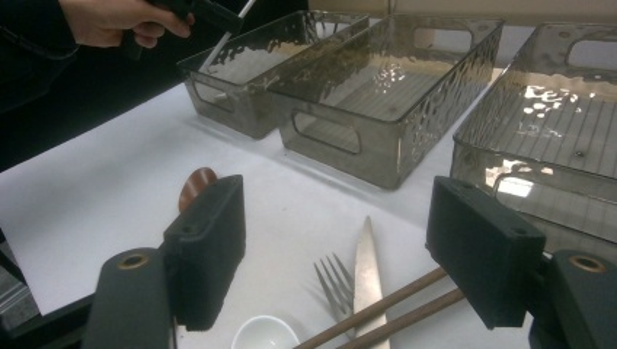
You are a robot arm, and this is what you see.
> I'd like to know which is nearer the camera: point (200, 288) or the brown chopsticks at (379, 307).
Point (200, 288)
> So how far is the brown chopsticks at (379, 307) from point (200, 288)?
16.1 centimeters
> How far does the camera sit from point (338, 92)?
42.6 centimeters
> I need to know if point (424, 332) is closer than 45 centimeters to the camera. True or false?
True
